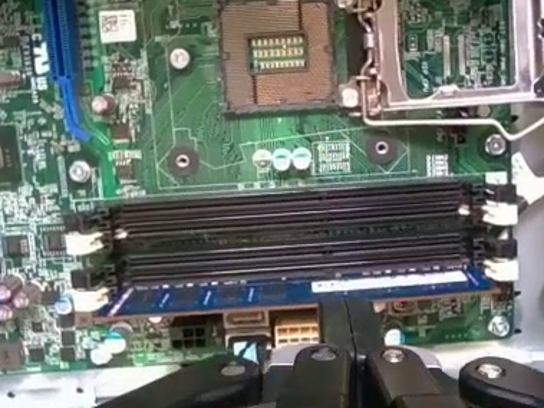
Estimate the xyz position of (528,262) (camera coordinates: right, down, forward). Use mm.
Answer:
(106, 24, 229)

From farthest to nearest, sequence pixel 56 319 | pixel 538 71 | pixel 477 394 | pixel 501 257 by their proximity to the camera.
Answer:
pixel 56 319 → pixel 501 257 → pixel 538 71 → pixel 477 394

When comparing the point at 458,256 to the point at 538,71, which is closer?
the point at 538,71

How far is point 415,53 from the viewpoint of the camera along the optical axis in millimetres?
204

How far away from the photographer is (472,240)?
0.205m

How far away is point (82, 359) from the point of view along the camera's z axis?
0.768 ft

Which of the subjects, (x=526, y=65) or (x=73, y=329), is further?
(x=73, y=329)

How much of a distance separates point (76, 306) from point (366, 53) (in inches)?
5.48

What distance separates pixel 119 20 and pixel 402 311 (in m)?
0.151

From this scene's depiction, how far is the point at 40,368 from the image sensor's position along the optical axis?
0.235 meters

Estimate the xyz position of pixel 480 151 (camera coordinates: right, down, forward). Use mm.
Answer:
(79, -20, 211)

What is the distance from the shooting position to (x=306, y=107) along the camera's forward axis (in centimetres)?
20.7

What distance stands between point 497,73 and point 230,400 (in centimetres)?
15.8

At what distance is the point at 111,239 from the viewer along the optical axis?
0.696 ft

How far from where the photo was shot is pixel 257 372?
0.113 m

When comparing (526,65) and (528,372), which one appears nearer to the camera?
(528,372)

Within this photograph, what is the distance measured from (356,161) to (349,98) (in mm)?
24

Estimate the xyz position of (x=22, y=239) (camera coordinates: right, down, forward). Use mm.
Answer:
(-95, 13, 224)

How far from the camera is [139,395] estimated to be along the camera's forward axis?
0.105 m

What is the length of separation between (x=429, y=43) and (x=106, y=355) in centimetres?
17.3

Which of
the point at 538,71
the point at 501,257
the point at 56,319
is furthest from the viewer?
the point at 56,319

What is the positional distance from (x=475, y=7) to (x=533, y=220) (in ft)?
0.290

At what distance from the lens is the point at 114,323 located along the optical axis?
0.230 meters
